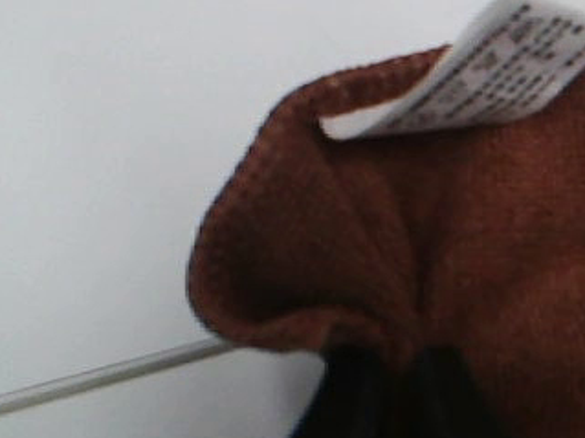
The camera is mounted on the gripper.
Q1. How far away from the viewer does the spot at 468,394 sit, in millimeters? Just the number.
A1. 102

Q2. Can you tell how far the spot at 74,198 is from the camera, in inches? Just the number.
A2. 9.2

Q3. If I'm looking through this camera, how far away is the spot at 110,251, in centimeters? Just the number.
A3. 22.6

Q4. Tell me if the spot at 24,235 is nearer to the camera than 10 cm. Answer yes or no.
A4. no

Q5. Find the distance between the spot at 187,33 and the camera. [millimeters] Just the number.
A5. 264

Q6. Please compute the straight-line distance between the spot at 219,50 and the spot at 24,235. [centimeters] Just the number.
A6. 7.5

